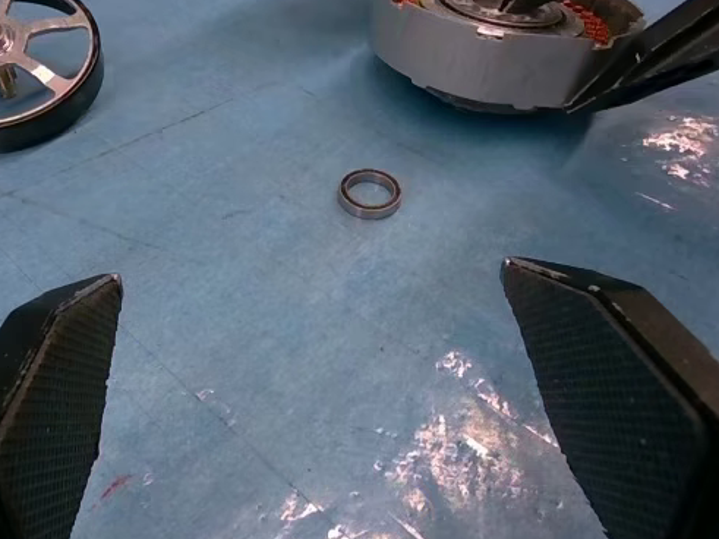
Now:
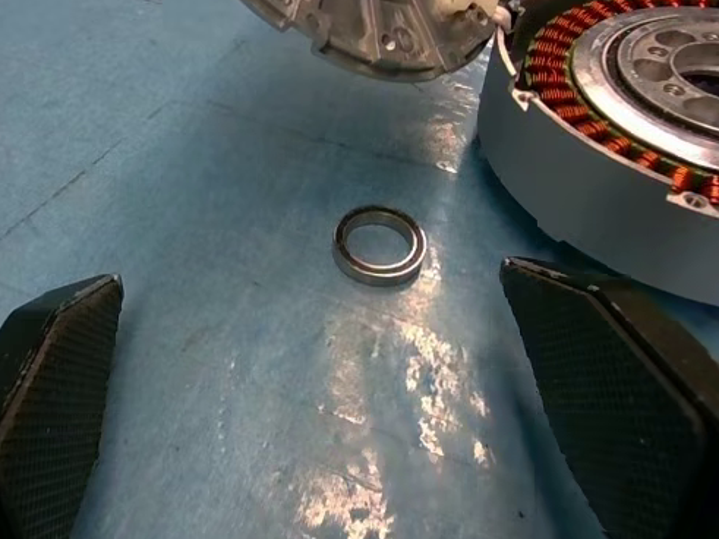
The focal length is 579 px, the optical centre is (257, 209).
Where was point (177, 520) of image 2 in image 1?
[185, 296]
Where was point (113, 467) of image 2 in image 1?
[160, 264]
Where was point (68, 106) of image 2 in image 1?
[207, 71]
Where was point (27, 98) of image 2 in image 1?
[183, 62]
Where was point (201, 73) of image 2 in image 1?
[302, 68]
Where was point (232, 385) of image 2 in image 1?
[242, 244]
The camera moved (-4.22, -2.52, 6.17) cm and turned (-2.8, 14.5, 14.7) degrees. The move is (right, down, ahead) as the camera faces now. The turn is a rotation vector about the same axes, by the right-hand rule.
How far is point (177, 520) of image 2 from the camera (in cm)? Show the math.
In image 1: (185, 296)
Lens distortion: small
Corrected for the turn = (185, 296) rotated by (2.8, -14.5, -14.7) degrees = (54, 307)
Disparity in y = 307 - 520 = -213 px
Pixels from centre = 307 - 209 = 98 px
Depth = (focal length * move down - pixels from centre * move ahead) / disparity = (579 * (-2.52) - 98 * 6.17) / (-213) = (-1459.08 - 604.66) / (-213) = -2063.74 / (-213) = 9.7 cm
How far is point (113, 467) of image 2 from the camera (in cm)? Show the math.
In image 1: (160, 264)
Lens distortion: small
Corrected for the turn = (160, 264) rotated by (2.8, -14.5, -14.7) degrees = (17, 283)
Disparity in y = 283 - 467 = -184 px
Pixels from centre = 283 - 209 = 74 px
Depth = (focal length * move down - pixels from centre * move ahead) / disparity = (579 * (-2.52) - 74 * 6.17) / (-184) = (-1459.08 - 456.58) / (-184) = -1915.66 / (-184) = 10.4 cm
